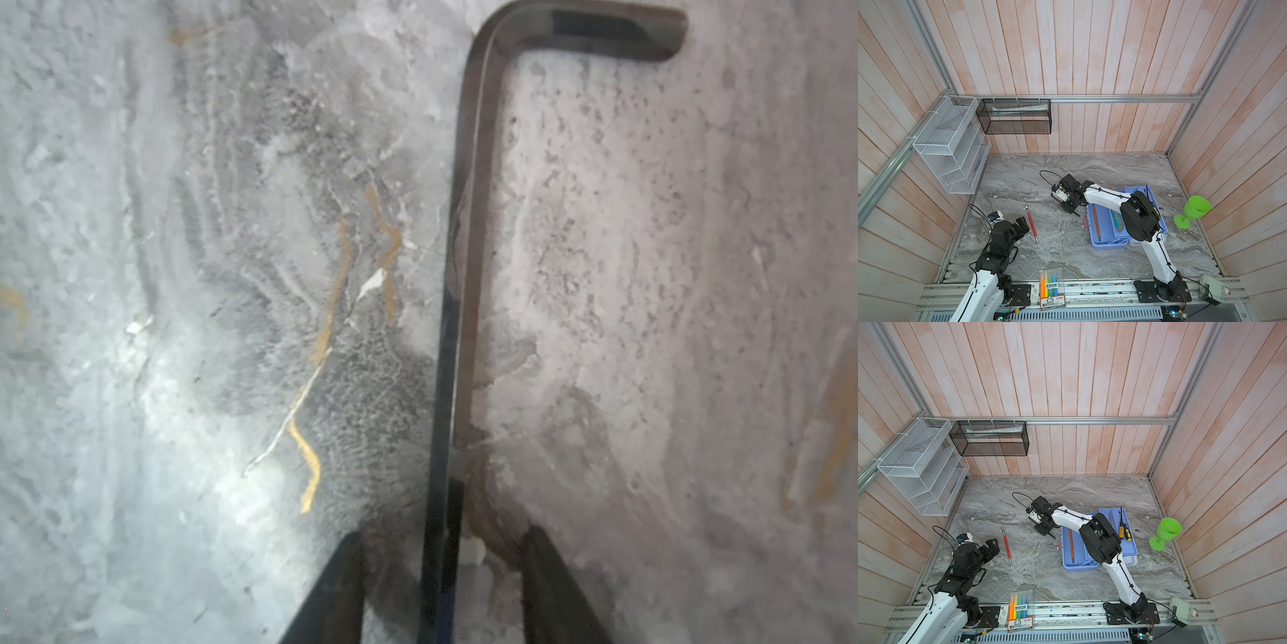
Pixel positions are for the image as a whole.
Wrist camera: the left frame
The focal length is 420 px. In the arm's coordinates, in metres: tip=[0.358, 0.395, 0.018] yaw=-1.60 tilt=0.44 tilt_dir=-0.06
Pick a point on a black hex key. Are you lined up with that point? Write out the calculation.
Black hex key: at (472, 209)
Spot straight below the gripper: (430, 548)
Error right in the image ≈ 0.009 m
Error up in the image ≈ 0.073 m
Image right, in the arm's axes = (cos(yaw), sin(yaw)) = (cos(-1.60), sin(-1.60)) = (-0.029, -1.000)
Image up, in the arm's axes = (-sin(yaw), cos(yaw)) = (1.000, -0.029)
Move = error right × image right + error up × image up = 0.009 × (-0.029, -1.000) + 0.073 × (1.000, -0.029) = (0.073, -0.011) m
Target = tip + move = (0.358, 0.395) + (0.073, -0.011) = (0.431, 0.384) m
Distance to move = √(0.073² + (-0.011)²) = 0.074 m
Lined up (within 0.02 m)? 0.074 ≥ 0.02, so no
